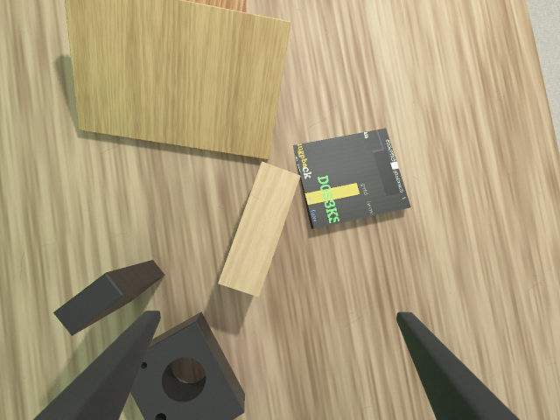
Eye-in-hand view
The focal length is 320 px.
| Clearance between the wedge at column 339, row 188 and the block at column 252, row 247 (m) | 0.008 |
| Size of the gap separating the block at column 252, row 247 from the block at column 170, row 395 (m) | 0.031 |
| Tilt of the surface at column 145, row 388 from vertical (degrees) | 90 |
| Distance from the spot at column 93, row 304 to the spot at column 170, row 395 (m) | 0.098 |
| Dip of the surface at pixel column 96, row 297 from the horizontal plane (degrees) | 0 |
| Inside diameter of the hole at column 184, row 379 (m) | 0.029 |
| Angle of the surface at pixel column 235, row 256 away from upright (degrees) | 90 |
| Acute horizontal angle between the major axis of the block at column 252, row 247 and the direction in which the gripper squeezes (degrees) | 71 |
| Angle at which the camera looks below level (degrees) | 83 |
